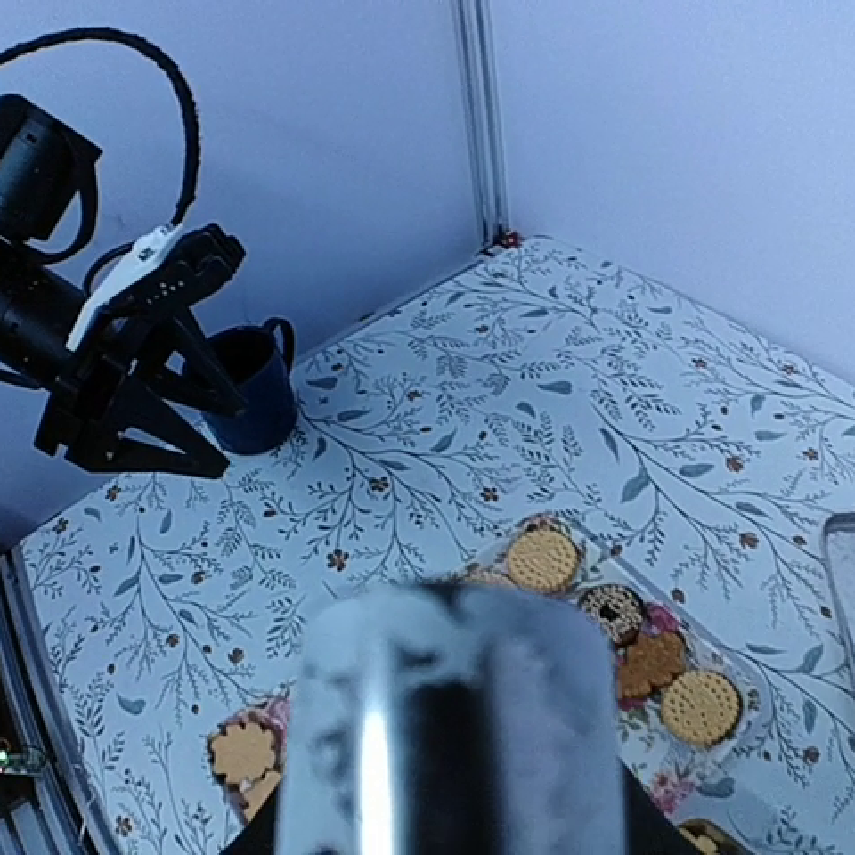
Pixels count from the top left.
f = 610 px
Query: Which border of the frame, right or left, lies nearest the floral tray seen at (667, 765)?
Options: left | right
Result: right
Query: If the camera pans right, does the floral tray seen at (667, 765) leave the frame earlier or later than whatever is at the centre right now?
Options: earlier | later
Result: later
